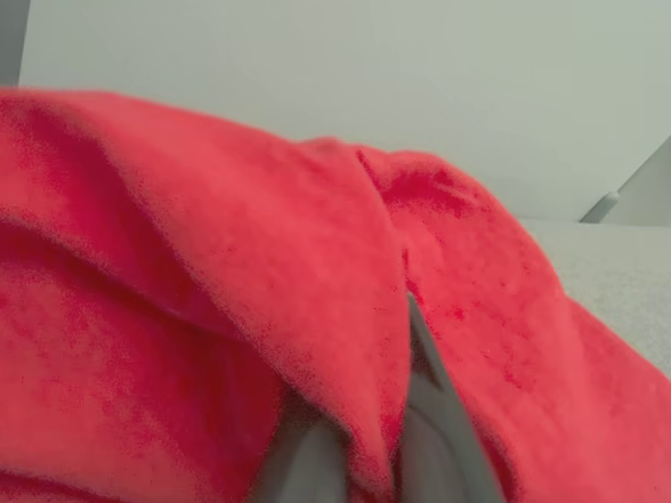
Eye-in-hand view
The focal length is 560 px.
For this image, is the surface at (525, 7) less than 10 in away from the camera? No.
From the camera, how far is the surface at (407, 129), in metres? Around 0.680 m.
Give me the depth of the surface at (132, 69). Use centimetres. Around 50.5 cm.
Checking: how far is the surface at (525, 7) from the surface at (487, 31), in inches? Around 1.8 in.
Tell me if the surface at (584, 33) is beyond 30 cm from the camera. Yes.
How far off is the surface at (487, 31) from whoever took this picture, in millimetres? Around 616 mm.
